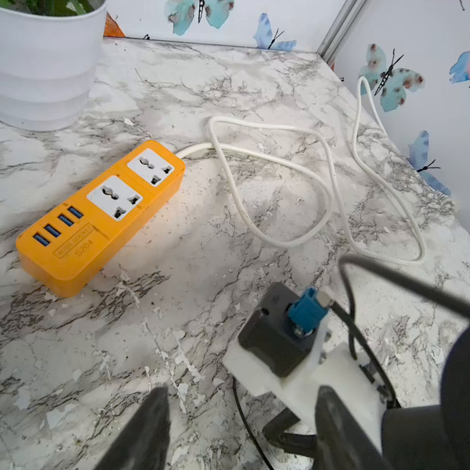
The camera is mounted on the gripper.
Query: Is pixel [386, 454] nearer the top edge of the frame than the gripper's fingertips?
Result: no
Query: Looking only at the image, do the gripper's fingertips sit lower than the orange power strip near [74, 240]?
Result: yes
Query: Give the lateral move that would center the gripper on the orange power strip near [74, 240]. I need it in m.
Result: 0.124 left
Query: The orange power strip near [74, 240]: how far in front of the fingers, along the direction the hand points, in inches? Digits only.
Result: 5.3
